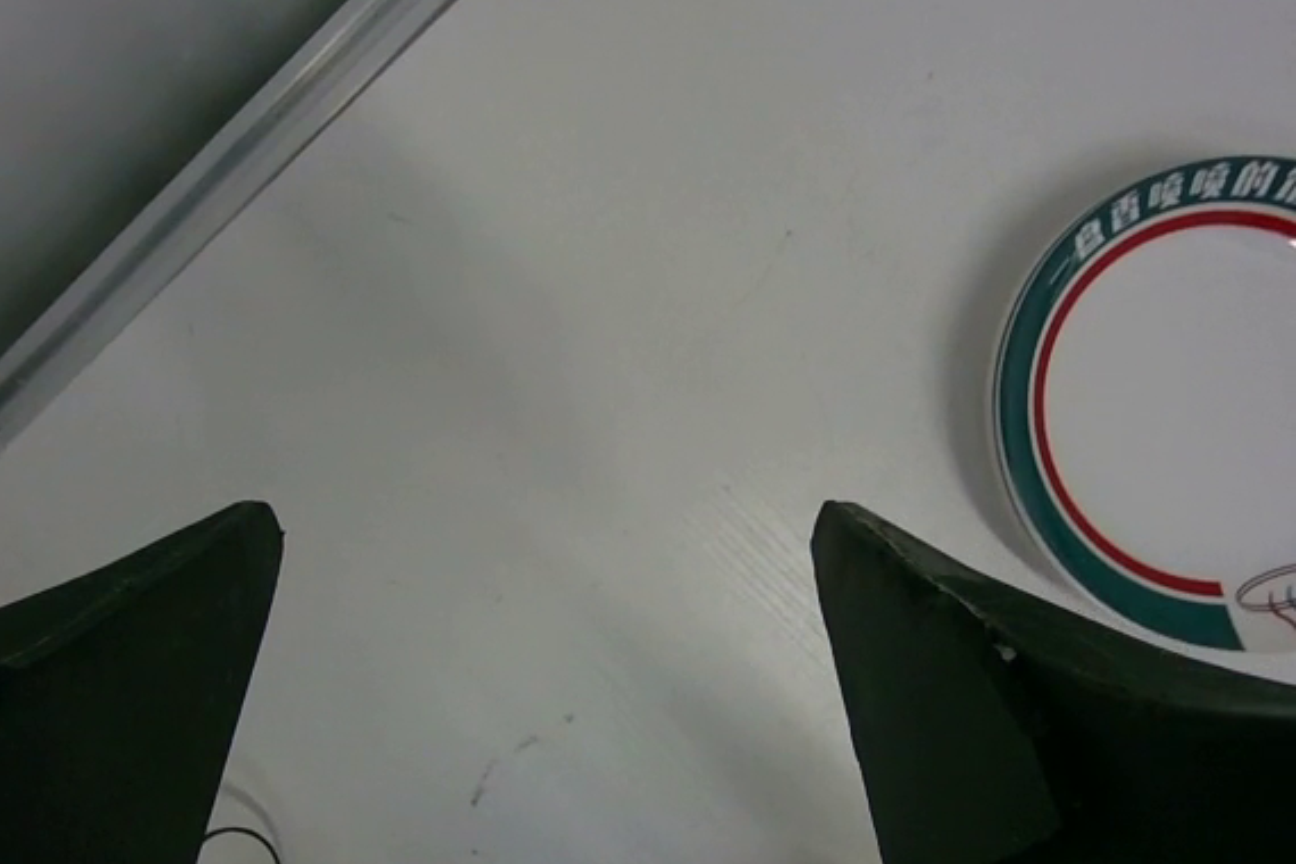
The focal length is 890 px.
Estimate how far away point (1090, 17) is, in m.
0.38
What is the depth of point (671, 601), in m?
0.39
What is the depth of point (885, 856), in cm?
11.7
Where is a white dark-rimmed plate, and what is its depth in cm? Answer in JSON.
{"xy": [1147, 355], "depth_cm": 36.5}
